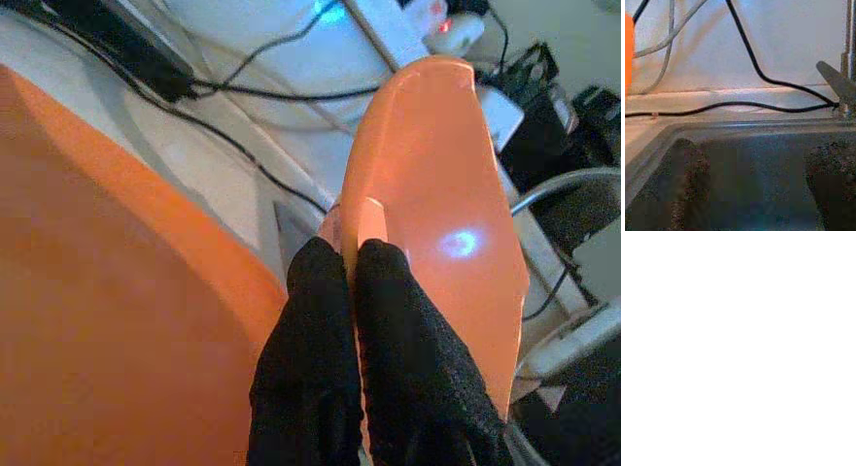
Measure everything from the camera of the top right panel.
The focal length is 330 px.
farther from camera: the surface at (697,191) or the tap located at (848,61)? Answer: The tap located at (848,61).
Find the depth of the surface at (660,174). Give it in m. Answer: 0.078 metres.
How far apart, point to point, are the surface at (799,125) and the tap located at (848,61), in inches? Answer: 4.3 inches.
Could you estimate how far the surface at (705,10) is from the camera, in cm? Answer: 49.4 centimetres.
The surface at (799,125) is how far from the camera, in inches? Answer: 17.8 inches.
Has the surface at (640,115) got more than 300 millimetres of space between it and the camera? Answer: Yes.
